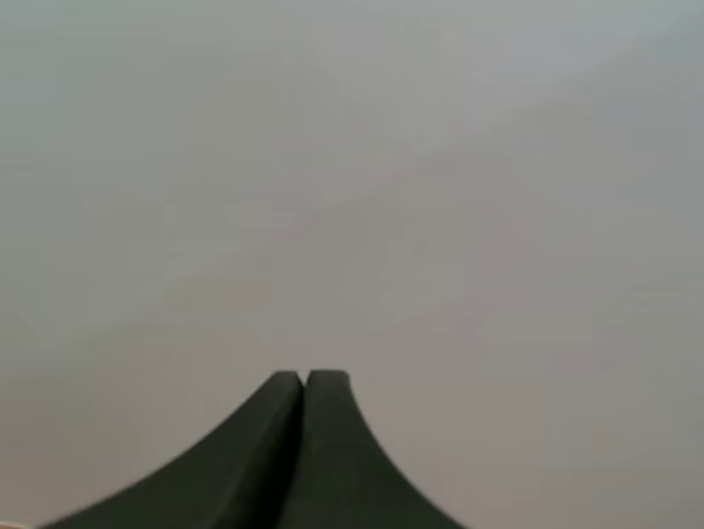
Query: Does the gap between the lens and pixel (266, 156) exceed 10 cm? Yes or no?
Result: yes
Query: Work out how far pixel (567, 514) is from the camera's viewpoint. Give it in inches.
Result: 16.6 in
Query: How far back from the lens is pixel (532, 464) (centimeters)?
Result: 40.4 cm
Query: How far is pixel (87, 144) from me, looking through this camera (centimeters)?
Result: 33.4 cm
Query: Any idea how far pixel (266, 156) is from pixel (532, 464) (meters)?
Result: 0.249 m
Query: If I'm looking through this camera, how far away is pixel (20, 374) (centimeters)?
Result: 41.9 cm
